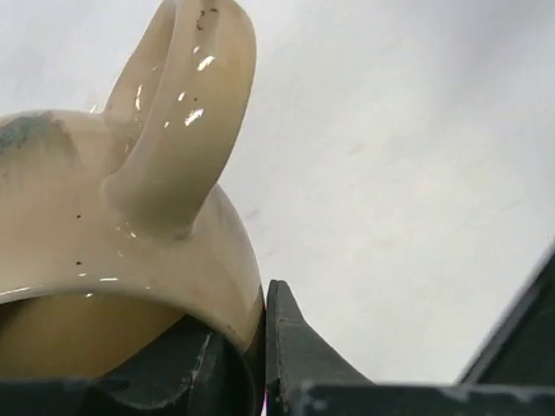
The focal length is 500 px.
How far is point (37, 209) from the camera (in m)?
0.096
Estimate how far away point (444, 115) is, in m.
0.381
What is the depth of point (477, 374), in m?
0.407
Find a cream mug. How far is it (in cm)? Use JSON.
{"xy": [43, 241], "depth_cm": 9.4}
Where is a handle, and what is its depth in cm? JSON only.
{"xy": [185, 82], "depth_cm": 9.0}
